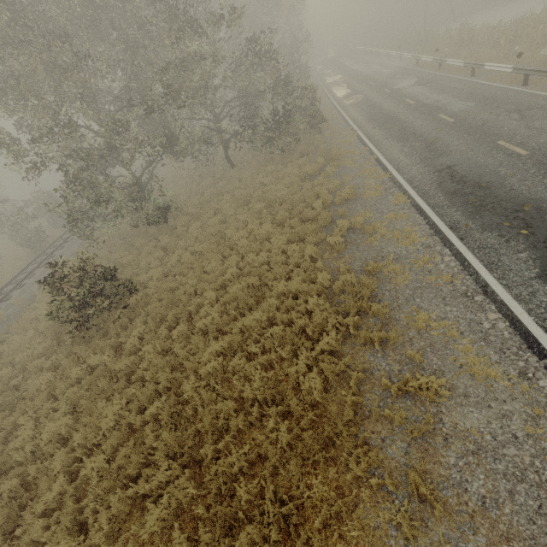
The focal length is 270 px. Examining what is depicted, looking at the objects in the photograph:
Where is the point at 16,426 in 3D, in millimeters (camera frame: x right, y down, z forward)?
(-7369, 4402, 7848)

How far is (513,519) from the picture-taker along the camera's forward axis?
373 cm

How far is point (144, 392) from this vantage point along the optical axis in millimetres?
7422

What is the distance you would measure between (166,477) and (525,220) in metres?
10.6

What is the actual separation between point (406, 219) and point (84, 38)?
1491cm

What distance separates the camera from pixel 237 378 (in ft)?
23.4

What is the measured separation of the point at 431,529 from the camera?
155 inches

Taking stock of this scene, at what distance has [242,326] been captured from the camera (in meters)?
7.82

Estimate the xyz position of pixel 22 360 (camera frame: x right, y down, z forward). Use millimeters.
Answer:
(-9559, 3306, 10422)

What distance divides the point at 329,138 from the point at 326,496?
62.2 ft

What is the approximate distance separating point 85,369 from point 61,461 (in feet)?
10.0

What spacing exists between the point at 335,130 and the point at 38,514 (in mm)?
22232

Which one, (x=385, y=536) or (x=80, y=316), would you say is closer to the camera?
(x=385, y=536)

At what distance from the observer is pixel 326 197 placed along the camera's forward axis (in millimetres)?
11805

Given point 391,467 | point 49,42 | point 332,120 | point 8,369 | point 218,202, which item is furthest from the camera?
point 332,120

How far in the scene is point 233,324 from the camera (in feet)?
27.2

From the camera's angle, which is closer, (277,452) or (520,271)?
(277,452)

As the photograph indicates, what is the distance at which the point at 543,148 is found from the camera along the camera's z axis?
907 cm

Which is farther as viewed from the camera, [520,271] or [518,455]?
[520,271]

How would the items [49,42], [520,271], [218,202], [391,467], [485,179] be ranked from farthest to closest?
[218,202] → [49,42] → [485,179] → [520,271] → [391,467]

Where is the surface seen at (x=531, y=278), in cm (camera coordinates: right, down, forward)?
(563, 10, 597)

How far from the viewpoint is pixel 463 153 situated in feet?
34.8
